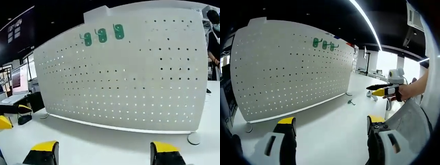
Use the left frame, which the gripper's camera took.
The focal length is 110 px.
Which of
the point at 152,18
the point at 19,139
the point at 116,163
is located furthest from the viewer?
the point at 19,139

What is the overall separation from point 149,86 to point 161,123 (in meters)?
0.125

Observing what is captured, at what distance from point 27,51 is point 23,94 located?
0.338 meters

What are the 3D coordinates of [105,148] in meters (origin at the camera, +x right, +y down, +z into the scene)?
(-0.011, 0.191, 0.273)

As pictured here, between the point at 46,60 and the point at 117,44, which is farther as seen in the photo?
the point at 46,60

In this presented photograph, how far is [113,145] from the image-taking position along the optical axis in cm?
28.3

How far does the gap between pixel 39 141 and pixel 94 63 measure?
0.354 m

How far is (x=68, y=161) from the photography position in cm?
22.1

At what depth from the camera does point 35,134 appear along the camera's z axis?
0.341 metres

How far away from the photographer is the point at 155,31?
0.799 ft

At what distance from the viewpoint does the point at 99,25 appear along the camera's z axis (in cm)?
29.7

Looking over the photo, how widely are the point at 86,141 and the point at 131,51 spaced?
0.307 metres

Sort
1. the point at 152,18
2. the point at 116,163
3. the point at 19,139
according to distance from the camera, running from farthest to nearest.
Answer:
1. the point at 19,139
2. the point at 152,18
3. the point at 116,163

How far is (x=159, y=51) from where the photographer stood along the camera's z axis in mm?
253

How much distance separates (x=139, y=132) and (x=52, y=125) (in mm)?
380

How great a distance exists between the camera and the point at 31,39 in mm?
546

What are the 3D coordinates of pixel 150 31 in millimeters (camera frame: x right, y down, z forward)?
(107, -133, 248)

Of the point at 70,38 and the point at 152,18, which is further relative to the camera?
the point at 70,38

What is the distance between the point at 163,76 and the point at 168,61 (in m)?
0.042

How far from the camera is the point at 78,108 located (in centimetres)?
41.4

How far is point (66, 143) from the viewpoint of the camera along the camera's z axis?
0.980 ft

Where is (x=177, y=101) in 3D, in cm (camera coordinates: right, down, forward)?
(19.2, 4.8, 26.0)

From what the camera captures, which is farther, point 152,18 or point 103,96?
point 103,96
